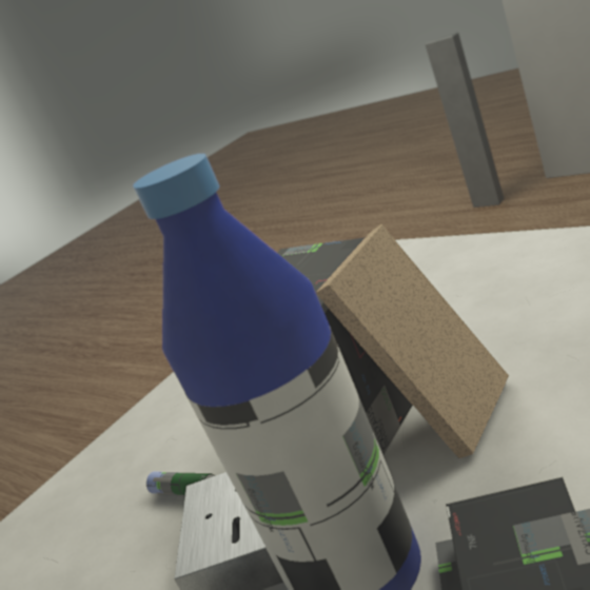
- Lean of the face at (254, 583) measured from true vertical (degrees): 0°
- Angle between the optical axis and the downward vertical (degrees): 68°
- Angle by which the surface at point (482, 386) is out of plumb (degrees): 24°
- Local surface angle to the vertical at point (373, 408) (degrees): 0°
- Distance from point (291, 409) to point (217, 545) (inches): 5.1 inches
